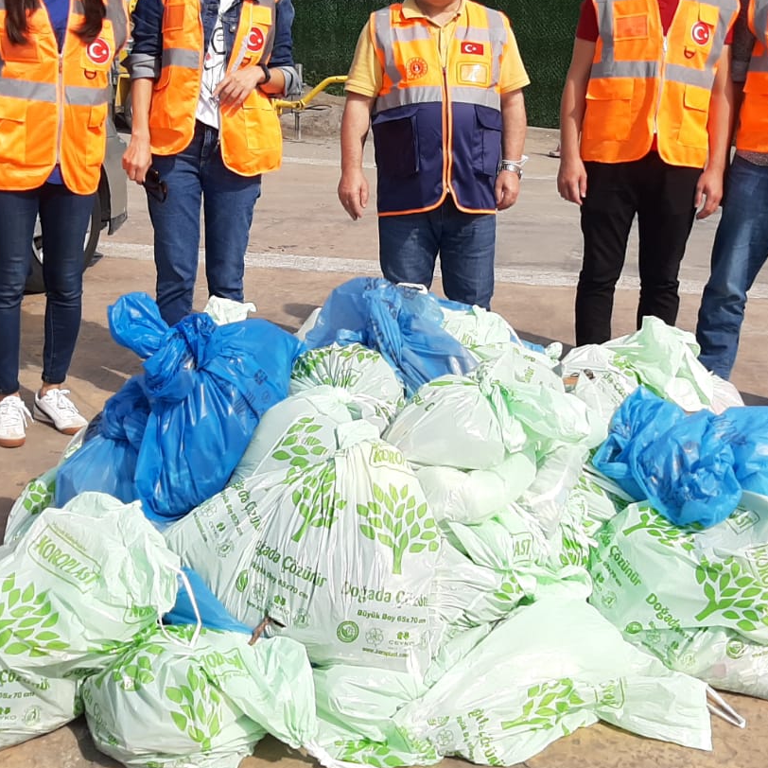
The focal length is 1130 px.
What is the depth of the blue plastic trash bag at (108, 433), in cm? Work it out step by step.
Endpoints: (138, 376), (120, 501)
True size ≈ 32.7 cm
Apparent size = √((138 - 120)² + (501 - 376)²) = 126 px
Distance from the camera = focal length · true size / apparent size = 1130 · 32.7 / 126 = 293.3 cm
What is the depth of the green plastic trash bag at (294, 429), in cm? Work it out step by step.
Endpoints: (231, 483), (351, 396)
True size ≈ 35.9 cm
Apparent size = √((351 - 231)² + (483 - 396)²) = 148 px
Distance from the camera = focal length · true size / apparent size = 1130 · 35.9 / 148 = 274.1 cm
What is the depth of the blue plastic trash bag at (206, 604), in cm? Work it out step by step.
Endpoints: (163, 617), (252, 629)
True size ≈ 19.1 cm
Apparent size = √((252 - 163)² + (629 - 617)²) = 90 px
Distance from the camera = focal length · true size / apparent size = 1130 · 19.1 / 90 = 239.8 cm
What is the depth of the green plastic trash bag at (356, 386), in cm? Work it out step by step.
Endpoints: (298, 357), (404, 403)
True size ≈ 32.0 cm
Apparent size = √((404 - 298)² + (403 - 357)²) = 116 px
Distance from the camera = focal length · true size / apparent size = 1130 · 32.0 / 116 = 311.7 cm
